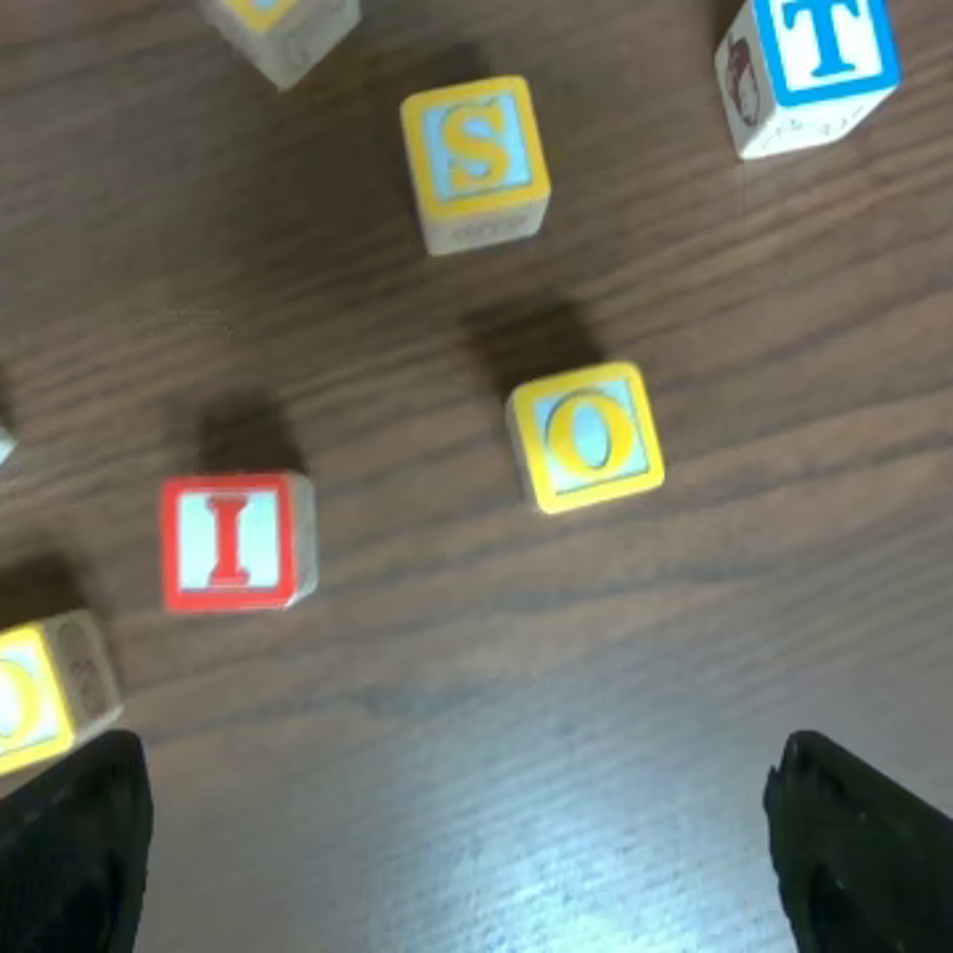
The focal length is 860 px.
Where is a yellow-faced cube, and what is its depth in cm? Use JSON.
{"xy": [467, 123], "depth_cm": 19.8}
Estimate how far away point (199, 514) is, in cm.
19.5
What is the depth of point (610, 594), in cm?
22.5
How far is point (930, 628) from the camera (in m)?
0.22
